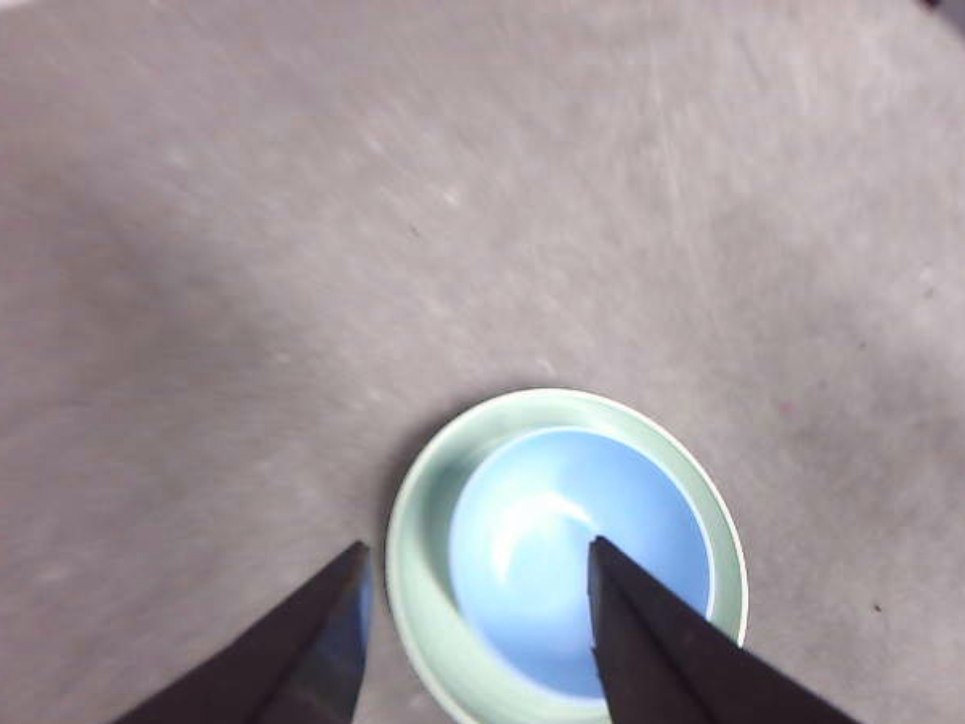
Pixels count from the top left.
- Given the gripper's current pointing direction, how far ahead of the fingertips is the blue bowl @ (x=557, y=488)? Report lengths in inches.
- ~10.8 in.
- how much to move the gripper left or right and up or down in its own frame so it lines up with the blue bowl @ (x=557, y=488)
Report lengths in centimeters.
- Right by 4.3 cm; down by 13.6 cm.
